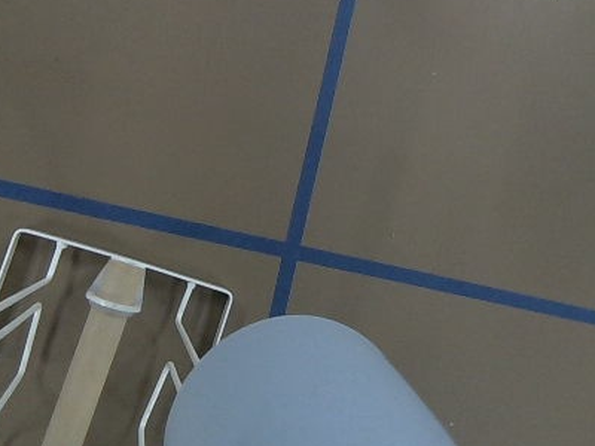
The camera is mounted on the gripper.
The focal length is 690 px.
For the point at (x=302, y=329) and the point at (x=344, y=223), which is farther from the camera?
point at (x=344, y=223)

Which sits further from the lens, the point at (x=365, y=372) or the point at (x=189, y=101)?
point at (x=189, y=101)

Give the depth of the point at (x=500, y=57) relative to the camera. Give it in metres. Digits only.
0.445

